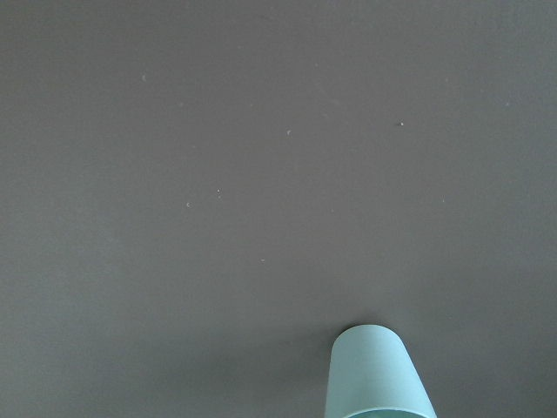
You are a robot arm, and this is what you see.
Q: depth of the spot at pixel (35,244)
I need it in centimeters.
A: 30.7 centimeters.
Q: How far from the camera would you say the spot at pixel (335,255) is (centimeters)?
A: 29.5 centimeters.
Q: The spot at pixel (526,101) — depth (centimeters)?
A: 23.9 centimeters.
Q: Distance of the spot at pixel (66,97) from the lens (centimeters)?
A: 25.6 centimeters.
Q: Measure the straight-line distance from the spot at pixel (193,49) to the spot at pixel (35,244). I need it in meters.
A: 0.193 meters.
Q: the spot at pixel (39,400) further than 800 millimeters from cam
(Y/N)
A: N.
